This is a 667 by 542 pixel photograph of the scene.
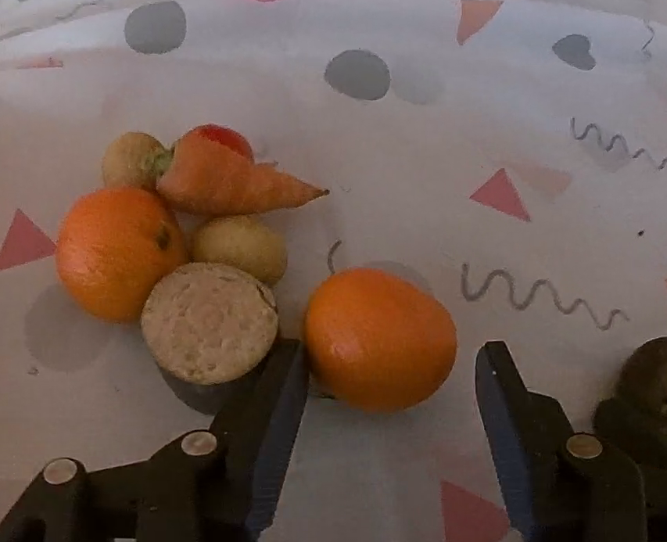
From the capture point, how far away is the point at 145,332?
111mm

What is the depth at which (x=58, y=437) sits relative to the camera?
11.4cm

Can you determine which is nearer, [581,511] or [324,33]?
[581,511]

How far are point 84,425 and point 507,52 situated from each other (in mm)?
253

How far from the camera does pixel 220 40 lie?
0.659ft

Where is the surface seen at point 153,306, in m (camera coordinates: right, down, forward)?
(-0.045, 0.010, 0.114)

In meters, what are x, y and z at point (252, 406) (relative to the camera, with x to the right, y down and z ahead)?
(-0.016, 0.027, 0.093)

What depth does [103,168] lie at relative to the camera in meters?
0.150

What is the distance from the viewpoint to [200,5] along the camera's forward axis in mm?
193

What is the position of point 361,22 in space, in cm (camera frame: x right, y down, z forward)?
(1.1, -11.9, 21.0)

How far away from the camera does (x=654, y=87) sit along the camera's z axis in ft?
0.777

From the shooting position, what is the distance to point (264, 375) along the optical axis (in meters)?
0.104

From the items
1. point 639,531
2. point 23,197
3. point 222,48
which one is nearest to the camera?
point 639,531

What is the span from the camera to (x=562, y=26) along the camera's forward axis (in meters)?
0.226

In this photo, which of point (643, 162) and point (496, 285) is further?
point (643, 162)

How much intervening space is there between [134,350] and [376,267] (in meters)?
0.081

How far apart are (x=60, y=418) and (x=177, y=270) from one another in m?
0.057

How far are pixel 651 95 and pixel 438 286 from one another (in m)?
0.207

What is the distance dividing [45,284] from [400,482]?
124 millimetres

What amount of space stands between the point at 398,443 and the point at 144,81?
0.175 meters

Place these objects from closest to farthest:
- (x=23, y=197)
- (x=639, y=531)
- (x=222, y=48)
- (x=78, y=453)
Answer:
(x=639, y=531) < (x=78, y=453) < (x=23, y=197) < (x=222, y=48)

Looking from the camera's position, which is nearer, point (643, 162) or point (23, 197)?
point (23, 197)

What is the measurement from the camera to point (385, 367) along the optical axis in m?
0.108
